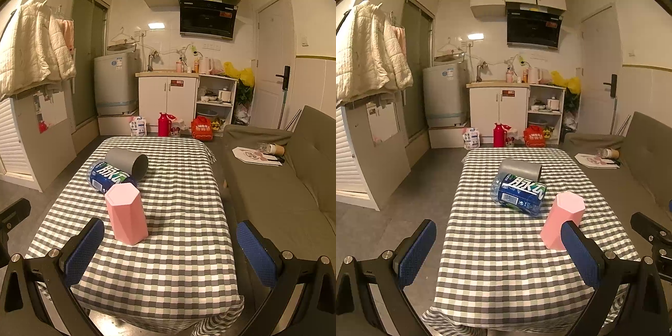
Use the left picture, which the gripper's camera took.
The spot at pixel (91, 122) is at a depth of 1794 millimeters.
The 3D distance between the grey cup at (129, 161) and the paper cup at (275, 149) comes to 1037 millimeters.
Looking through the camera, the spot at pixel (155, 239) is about 259 millimeters away.
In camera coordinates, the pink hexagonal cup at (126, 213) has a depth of 213 millimeters.
